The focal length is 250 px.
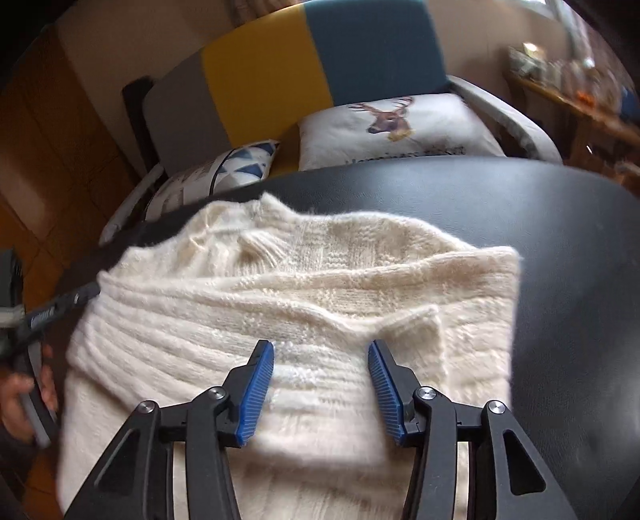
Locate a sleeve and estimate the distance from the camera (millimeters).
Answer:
(400, 328), 121 millimeters

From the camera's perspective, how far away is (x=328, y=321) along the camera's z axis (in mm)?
135

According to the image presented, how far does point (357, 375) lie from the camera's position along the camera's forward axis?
0.12 m

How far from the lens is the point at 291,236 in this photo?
7.80 inches

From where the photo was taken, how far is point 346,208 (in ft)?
0.78

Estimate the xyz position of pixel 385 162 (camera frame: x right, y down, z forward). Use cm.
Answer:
(8.1, -14.9, 27.4)

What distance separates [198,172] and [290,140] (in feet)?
1.06

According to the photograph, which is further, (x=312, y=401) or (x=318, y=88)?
(x=318, y=88)

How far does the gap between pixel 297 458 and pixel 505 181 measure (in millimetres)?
314

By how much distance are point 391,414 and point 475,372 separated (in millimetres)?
61

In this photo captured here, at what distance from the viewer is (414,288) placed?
0.14 meters

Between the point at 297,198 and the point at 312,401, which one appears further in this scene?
the point at 297,198

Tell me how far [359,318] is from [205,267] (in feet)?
0.48

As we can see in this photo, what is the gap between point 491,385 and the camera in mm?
96

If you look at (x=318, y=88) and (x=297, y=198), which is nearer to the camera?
(x=297, y=198)

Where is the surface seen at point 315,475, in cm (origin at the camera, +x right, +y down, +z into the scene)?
(-0.2, 9.1, 9.0)

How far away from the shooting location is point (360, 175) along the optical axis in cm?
26.7

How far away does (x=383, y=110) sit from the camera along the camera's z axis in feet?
1.66
